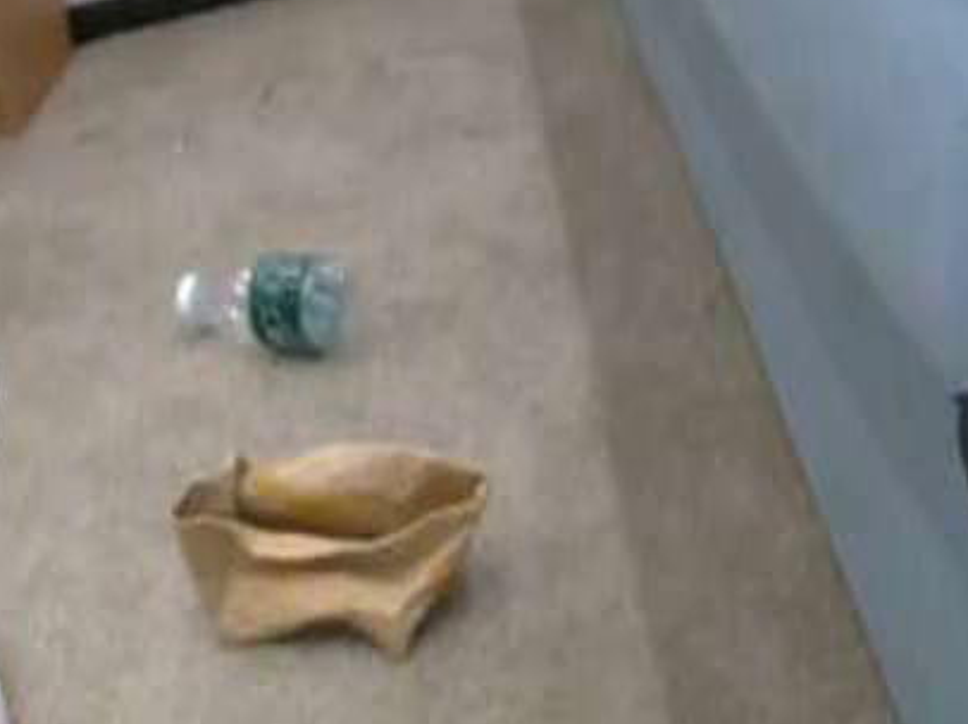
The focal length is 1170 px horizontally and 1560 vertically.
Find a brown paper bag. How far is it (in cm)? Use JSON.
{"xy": [351, 534], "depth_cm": 70.6}
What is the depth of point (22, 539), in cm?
85.6
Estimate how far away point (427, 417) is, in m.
0.86
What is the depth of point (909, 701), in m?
0.55
